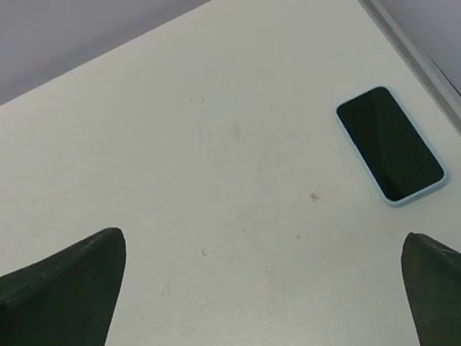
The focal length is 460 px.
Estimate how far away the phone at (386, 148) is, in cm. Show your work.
True size ≈ 7.3 cm
Endpoints: (364, 162), (417, 129)
Size in pixels = sqrt((417 - 364)^2 + (162 - 129)^2) = 62 px
Depth = focal length * true size / size in pixels = 460 * 7.3 / 62 = 54.2 cm
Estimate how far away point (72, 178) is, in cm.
62.4
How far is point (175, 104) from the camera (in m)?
0.64
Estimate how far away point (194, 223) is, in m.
0.55
